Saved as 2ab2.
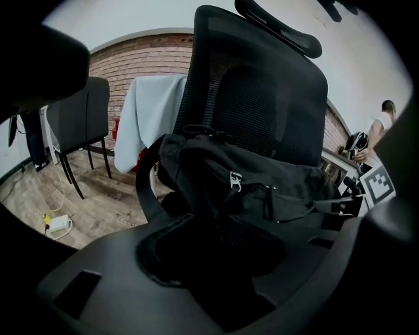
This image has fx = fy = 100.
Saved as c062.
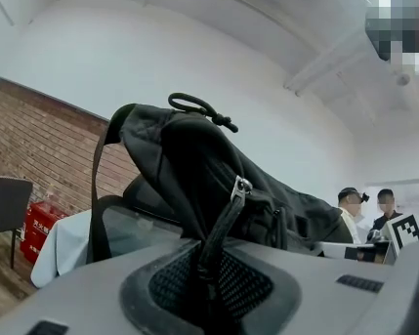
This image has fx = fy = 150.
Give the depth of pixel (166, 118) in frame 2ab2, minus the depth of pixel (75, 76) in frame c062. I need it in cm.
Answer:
-59.4cm
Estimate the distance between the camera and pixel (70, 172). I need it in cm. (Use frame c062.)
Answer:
94.5cm
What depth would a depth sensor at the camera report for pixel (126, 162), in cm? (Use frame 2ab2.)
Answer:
35.0cm
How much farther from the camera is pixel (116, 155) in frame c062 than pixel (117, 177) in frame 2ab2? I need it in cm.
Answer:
37.9cm
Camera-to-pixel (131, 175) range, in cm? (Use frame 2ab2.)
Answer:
79.2cm
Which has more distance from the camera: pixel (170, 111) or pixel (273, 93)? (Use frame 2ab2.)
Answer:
pixel (170, 111)
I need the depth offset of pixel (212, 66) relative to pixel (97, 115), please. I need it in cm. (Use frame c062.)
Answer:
33.8cm
